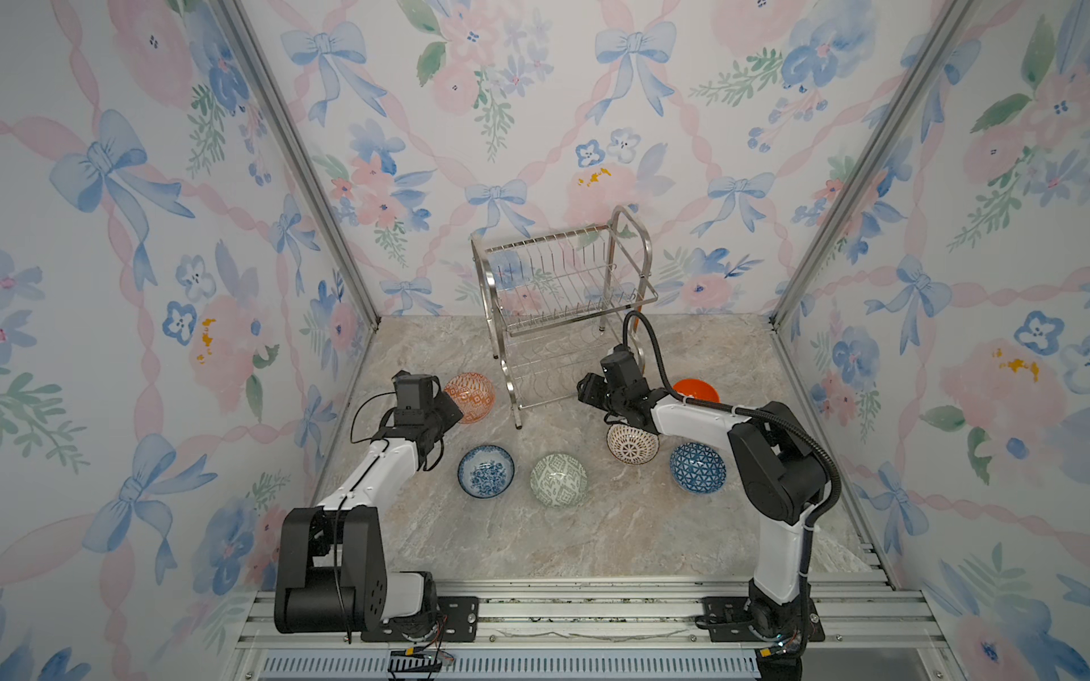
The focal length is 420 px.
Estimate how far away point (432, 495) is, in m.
0.904
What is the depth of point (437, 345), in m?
1.164
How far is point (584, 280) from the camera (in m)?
1.152
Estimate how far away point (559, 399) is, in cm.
95.8
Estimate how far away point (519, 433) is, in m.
0.996
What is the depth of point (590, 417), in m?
1.022
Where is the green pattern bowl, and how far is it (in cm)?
(563, 486), 90.5 cm
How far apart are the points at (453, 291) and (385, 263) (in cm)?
18.8
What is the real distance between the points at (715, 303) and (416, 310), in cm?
86.9
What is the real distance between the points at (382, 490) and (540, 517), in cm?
43.3
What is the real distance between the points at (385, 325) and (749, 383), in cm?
101.2
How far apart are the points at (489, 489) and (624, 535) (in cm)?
29.2
